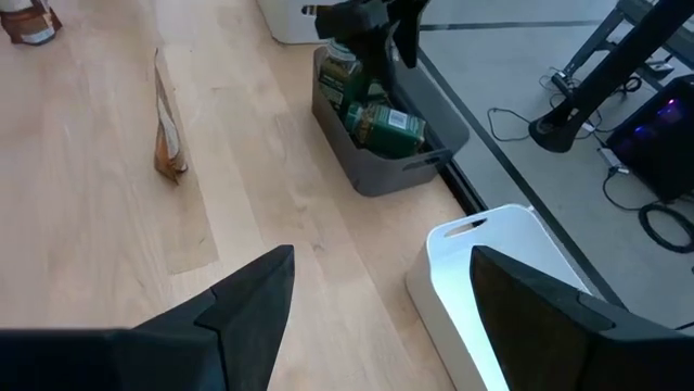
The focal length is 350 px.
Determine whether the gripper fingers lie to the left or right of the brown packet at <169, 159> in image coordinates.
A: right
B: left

A

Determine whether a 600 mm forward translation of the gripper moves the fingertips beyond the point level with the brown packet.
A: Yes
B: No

A

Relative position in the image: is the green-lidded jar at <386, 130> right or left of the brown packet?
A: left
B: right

B

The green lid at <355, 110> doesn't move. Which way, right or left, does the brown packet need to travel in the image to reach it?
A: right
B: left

A

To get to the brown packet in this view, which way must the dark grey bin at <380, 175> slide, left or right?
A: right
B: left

B

